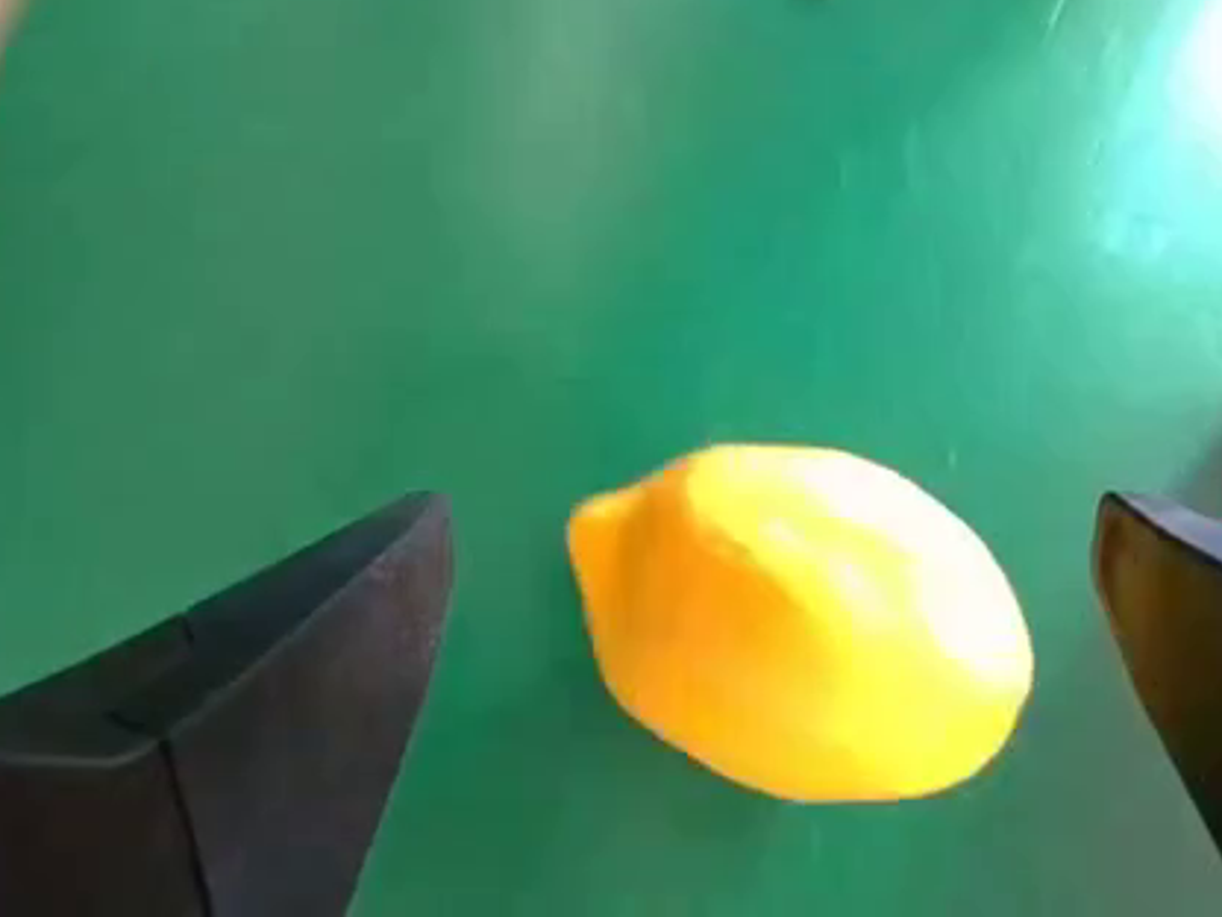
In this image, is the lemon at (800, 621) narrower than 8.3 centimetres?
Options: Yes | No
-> Yes
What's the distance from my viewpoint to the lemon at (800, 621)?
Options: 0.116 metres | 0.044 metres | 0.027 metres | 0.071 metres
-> 0.116 metres
